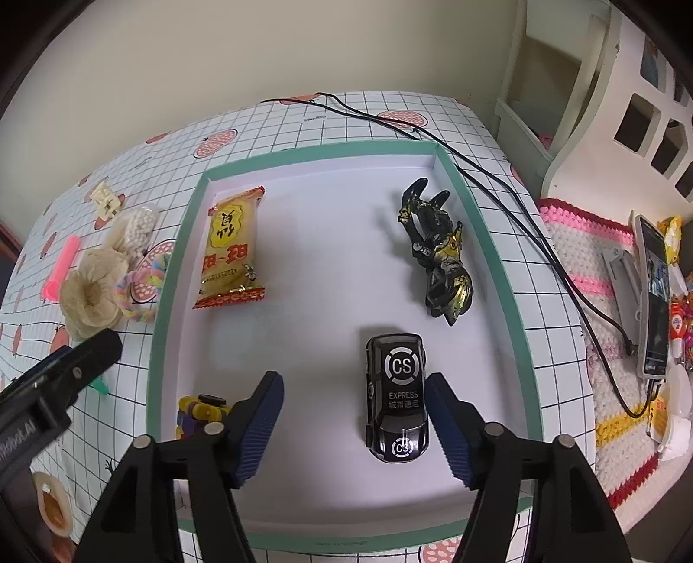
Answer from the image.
checking depth order, pixel (198, 120) or the shallow green-rimmed white tray at (312, 150) nearer the camera?
shallow green-rimmed white tray at (312, 150)
Give me the difference in range between the yellow snack packet at (232, 249) and the black toy car at (396, 396), the first being farther. (Unit: meters) Number only.
0.043
Measure how much further back pixel (479, 253) is relative to the small multicoloured block toy at (197, 412). (Unit: meters) Number only.
0.061
Looking at this photo, what's the depth of pixel (483, 101) in meters? Number only.
0.350
What's the range from the camera to pixel (296, 466) in meters? Number only.
0.134
Report the point-to-point distance between the shallow green-rimmed white tray at (312, 150) and the black toy car at (396, 396). (Unit: meters) Number only.
0.217
Which is farther out, pixel (529, 144) or pixel (519, 315)?
pixel (529, 144)
